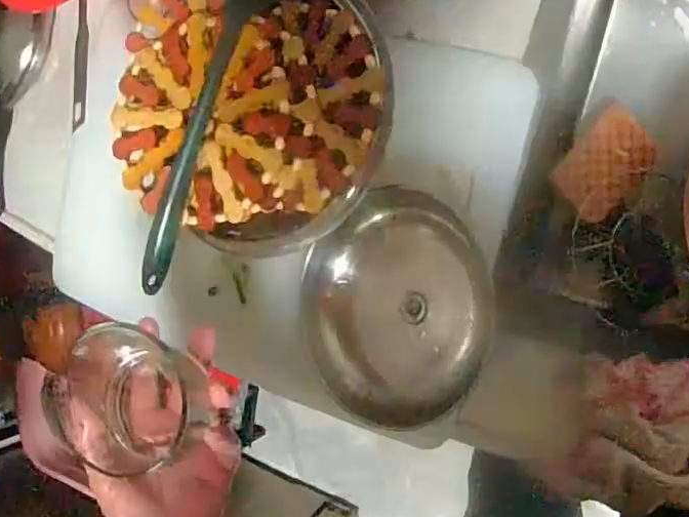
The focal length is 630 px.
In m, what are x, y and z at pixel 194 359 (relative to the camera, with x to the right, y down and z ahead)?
(-0.097, 0.063, 0.387)

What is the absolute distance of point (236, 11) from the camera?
0.452m

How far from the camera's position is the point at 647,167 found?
58.7cm

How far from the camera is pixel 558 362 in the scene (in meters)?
0.529

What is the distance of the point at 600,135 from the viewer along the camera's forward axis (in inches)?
23.35

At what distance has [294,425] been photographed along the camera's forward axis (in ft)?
4.576

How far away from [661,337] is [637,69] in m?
0.285

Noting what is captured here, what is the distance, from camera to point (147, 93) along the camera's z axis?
1.581 feet

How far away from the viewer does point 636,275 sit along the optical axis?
59.2cm

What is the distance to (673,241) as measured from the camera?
0.585m

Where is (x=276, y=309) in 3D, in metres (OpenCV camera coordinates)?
(-0.059, 0.043, 0.537)

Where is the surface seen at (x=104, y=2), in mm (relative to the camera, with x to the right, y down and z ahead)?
(-276, -262, 609)

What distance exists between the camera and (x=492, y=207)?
0.466 meters
